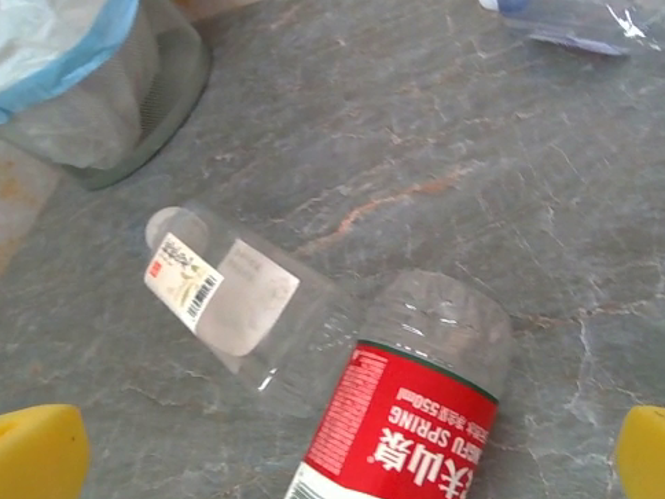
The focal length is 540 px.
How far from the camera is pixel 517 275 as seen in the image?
263 mm

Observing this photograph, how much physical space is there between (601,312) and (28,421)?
22.1cm

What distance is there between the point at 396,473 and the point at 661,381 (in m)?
0.111

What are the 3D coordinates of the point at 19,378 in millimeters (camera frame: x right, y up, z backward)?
(-268, -110, -471)

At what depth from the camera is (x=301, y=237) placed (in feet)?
1.189

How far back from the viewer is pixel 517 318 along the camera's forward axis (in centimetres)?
25.3

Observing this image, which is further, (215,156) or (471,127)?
(215,156)

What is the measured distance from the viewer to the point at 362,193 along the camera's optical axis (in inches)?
13.78

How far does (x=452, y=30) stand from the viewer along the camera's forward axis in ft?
1.240

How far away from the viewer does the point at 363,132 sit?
14.91 inches

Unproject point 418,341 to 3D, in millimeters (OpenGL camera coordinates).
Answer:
(34, -36, -212)

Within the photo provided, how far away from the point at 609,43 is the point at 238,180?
0.280 m

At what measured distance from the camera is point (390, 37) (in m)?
0.416

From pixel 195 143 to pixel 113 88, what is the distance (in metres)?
0.087

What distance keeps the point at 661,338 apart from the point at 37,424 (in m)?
0.222

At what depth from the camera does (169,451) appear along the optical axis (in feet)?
1.099

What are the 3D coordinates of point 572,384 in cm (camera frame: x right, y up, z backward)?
(10.2, -5.7, -22.5)

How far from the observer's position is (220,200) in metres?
0.435

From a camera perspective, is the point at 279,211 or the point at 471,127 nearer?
the point at 471,127

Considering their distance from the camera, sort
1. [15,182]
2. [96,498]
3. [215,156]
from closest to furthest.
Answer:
[96,498] → [215,156] → [15,182]

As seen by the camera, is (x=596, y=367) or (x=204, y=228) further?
(x=204, y=228)

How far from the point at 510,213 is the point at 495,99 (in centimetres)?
8.6

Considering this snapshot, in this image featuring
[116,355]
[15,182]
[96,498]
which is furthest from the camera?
[15,182]
